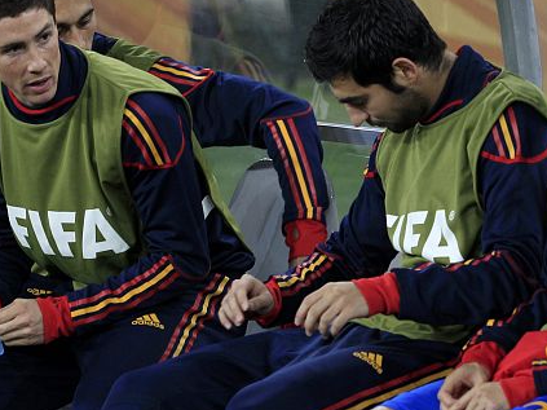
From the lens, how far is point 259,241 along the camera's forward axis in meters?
9.91

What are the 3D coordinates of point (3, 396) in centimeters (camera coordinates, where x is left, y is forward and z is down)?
(66, 867, 47)

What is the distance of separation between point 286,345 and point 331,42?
86 cm

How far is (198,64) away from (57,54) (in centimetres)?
633

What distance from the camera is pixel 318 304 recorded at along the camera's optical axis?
7729 mm

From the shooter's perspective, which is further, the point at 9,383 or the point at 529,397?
the point at 9,383

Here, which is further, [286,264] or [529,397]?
[286,264]

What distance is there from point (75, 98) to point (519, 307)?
5.22ft

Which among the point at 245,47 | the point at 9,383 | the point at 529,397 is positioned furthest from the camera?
the point at 245,47

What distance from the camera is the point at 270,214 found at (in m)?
9.93

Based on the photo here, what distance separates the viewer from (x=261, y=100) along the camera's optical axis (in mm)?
9811

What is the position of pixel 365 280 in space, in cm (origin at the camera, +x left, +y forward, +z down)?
(-21, 786, 17)

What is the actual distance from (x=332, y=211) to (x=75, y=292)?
3.38ft

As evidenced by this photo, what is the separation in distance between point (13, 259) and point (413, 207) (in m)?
1.54

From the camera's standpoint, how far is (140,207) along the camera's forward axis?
8.72 meters

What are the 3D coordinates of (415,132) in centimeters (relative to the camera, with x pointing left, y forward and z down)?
(-33, 827, -17)

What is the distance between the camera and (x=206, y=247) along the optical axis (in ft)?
28.9

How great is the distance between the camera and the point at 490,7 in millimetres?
13160

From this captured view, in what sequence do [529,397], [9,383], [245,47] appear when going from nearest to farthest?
[529,397] < [9,383] < [245,47]

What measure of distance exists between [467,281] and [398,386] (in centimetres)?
29

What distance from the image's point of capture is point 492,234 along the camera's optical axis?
783cm

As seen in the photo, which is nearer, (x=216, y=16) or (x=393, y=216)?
(x=393, y=216)

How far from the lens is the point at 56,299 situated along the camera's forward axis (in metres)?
8.65
